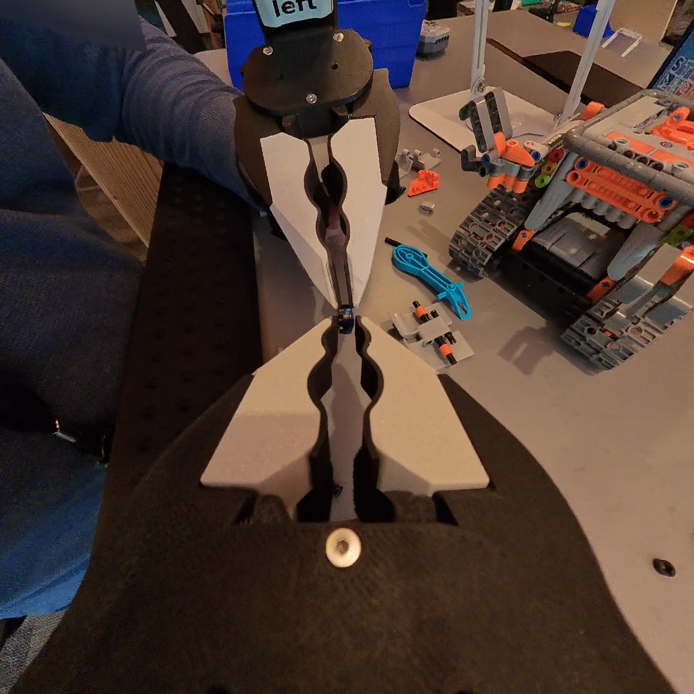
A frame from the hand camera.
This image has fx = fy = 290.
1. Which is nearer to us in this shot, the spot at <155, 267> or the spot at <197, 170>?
spot at <155, 267>
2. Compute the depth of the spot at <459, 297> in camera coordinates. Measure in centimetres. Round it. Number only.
25
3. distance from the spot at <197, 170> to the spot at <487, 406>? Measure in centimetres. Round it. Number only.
38
